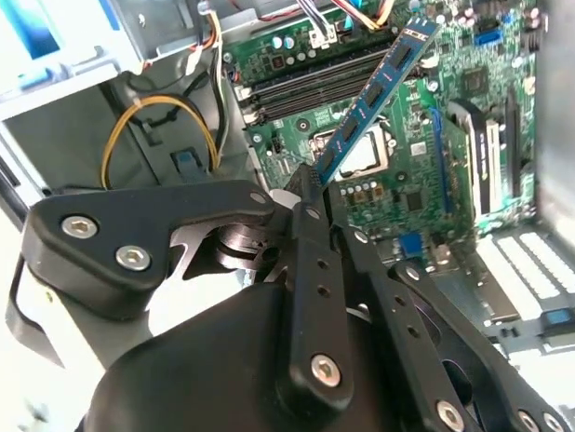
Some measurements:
Out of the point at (368, 251) and the point at (6, 231), which one is the farther away? Answer: Checking the point at (368, 251) against the point at (6, 231), the farther from the camera turns out to be the point at (6, 231).
Which one's further back, the point at (310, 324) or the point at (459, 96)? Answer: Measured from the camera, the farther of the point at (310, 324) and the point at (459, 96) is the point at (459, 96).
So how far away from us is the point at (461, 113) in this picture? Answer: The camera depth at the point at (461, 113) is 26.6 centimetres.
